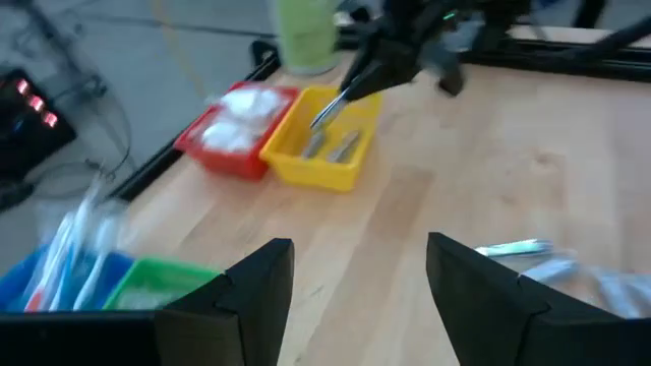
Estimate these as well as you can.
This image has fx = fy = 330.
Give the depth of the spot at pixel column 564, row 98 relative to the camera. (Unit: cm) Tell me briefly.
The depth is 48.6 centimetres.

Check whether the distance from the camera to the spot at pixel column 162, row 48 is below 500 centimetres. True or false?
True

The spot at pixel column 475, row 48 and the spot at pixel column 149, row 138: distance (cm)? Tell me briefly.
I get 201.6 centimetres.

